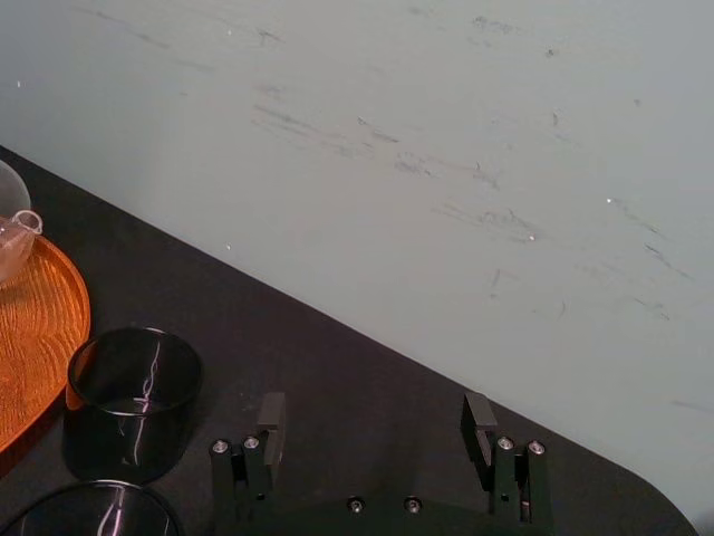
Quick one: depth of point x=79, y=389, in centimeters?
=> 23.1 cm
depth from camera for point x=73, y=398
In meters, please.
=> 0.216 m
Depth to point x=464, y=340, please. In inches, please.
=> 16.6 in
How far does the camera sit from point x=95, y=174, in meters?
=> 0.486 m
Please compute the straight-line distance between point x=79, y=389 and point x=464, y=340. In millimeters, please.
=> 313 mm
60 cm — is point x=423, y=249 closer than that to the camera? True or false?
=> true
